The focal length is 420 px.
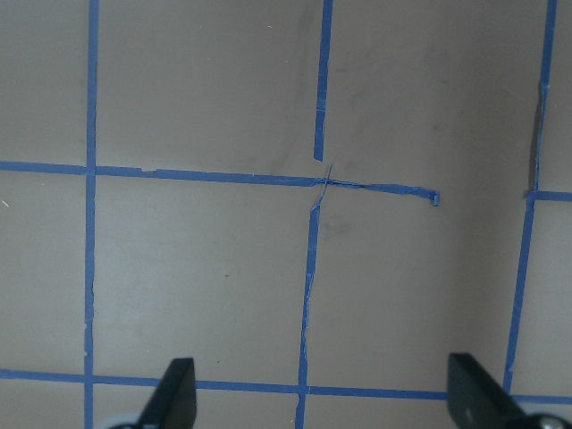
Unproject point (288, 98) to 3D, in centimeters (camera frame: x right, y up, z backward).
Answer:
(0.1, 12.5, -44.0)

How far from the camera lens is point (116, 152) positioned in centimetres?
44.5

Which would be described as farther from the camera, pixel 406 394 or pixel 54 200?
pixel 406 394

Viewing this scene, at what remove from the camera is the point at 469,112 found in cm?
44.3

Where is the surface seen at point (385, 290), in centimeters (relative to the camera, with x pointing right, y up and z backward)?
(11.1, -8.4, -46.6)

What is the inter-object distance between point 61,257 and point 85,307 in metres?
0.06

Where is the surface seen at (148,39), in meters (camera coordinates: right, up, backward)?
(-0.144, 0.184, -0.432)

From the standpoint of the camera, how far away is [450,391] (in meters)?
0.14

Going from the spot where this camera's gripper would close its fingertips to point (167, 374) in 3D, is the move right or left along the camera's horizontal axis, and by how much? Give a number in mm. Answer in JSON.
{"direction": "left", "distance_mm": 51}

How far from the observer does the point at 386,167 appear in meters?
0.45

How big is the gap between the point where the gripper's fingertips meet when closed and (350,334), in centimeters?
32.6

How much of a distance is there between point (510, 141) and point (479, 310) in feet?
0.62

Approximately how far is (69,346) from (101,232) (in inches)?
5.41

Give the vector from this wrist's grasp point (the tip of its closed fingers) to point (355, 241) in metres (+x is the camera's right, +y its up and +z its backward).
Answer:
(0.063, 0.030, -0.299)

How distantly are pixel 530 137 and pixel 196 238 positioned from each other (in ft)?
1.24

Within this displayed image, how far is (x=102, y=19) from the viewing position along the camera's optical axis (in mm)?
429

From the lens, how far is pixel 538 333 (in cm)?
47.4

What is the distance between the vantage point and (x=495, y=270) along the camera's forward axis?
0.46 metres

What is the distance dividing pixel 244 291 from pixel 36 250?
23.4cm

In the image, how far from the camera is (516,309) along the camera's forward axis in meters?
0.47

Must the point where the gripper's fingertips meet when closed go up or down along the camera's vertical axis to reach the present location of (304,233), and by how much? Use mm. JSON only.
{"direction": "up", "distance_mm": 39}

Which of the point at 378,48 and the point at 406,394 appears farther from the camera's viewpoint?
the point at 406,394

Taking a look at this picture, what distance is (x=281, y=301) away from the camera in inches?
18.36

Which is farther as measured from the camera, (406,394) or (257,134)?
(406,394)

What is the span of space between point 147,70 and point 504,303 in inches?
18.42
